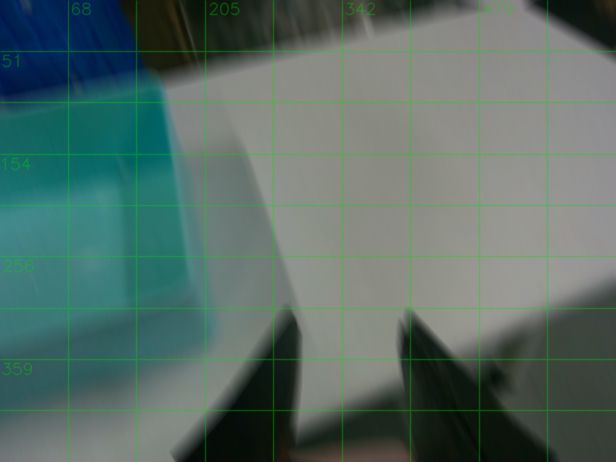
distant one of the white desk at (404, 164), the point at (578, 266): The white desk at (404, 164)
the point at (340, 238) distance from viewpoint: 0.363m
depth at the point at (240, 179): 0.411m
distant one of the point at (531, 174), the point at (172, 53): The point at (172, 53)
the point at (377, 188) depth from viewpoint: 0.400m
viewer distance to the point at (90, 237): 0.368m
